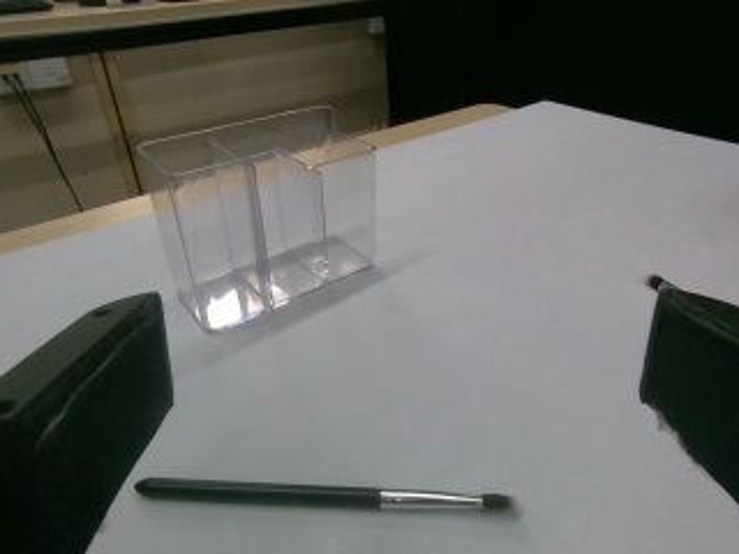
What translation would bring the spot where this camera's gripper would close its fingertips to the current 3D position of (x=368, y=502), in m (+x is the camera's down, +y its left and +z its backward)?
(0.085, 0.007, -0.092)

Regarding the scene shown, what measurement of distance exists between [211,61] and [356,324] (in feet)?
4.68

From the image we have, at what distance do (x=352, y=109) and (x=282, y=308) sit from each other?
1.71 metres

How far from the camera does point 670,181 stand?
1.537ft

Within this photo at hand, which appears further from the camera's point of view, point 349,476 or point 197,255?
point 197,255

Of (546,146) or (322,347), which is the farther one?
(546,146)

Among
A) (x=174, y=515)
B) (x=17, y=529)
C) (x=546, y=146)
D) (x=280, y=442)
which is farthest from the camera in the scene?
(x=546, y=146)

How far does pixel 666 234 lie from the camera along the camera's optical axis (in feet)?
1.28

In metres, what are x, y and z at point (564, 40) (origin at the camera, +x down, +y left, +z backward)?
(-0.578, -0.476, -1.230)

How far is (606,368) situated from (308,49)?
65.19 inches

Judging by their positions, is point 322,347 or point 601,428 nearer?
point 601,428

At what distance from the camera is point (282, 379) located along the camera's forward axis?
265 mm

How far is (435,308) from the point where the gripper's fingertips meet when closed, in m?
0.20

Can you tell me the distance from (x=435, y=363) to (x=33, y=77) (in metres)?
1.35

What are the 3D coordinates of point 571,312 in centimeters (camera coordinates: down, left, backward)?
(2.2, -12.3, -31.0)

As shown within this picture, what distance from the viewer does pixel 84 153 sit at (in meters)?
1.34

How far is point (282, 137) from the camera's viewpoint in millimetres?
325

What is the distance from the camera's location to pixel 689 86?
3.393 ft

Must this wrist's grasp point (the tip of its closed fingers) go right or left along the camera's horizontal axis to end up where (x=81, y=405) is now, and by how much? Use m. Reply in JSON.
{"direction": "left", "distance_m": 0.044}

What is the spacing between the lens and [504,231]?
0.40 metres

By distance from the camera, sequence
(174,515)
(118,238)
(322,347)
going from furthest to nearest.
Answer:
(118,238) > (322,347) > (174,515)

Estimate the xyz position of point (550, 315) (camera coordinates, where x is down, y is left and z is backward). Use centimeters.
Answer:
(2.3, -11.0, -30.8)

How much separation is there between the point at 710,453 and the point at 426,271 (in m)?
0.28

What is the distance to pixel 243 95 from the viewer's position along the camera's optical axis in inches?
62.50

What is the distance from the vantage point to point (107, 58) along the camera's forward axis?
4.230 feet

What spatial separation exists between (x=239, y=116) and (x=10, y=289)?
1385mm

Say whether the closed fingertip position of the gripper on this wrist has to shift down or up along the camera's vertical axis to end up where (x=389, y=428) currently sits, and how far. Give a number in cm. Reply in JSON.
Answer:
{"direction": "down", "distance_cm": 6.4}
